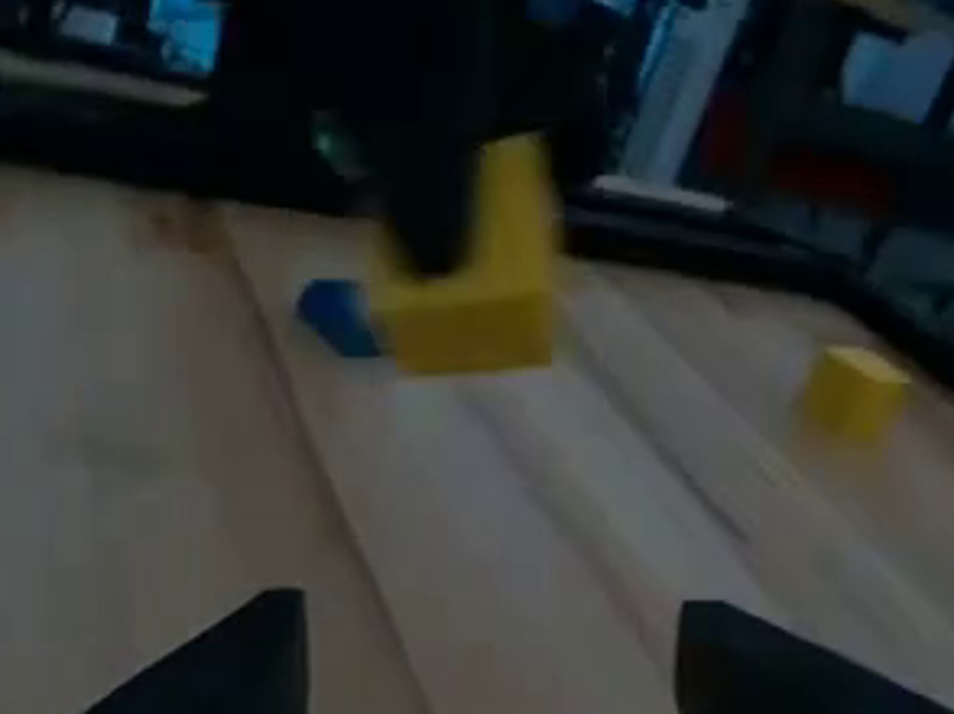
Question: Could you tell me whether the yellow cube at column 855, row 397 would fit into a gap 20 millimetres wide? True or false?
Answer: False.

